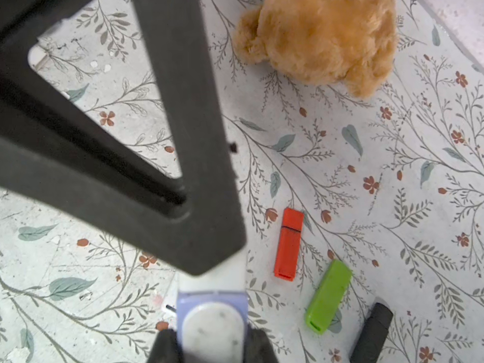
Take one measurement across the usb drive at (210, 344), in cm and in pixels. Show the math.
Physical size ~ 1.6 cm
Opposite edges: (180, 345), (244, 344)
Apparent size = sqrt((244 - 180)**2 + (345 - 344)**2) = 64 px
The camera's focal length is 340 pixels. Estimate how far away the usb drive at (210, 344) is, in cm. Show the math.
Distance = focal length * physical size / apparent size = 340 * 1.6 / 64 = 8.5 cm
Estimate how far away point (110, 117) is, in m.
0.292
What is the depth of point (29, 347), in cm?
23.1
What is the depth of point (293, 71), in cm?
30.4
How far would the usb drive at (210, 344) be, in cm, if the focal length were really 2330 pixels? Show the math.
Distance = focal length * physical size / apparent size = 2330 * 1.6 / 64 = 58.2 cm
